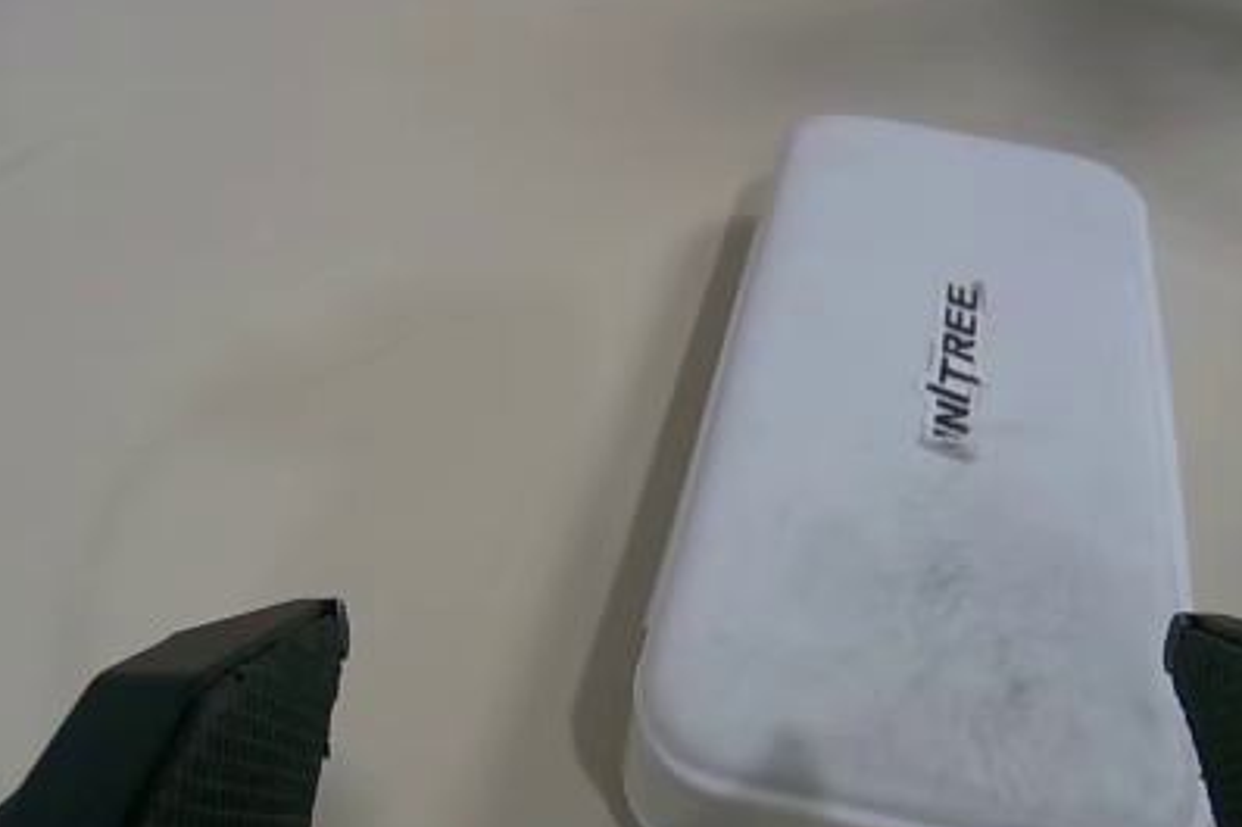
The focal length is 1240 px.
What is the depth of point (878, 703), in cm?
16.9
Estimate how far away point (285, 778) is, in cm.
8.9
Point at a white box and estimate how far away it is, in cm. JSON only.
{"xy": [906, 706], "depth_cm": 16.9}
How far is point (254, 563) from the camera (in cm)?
22.5
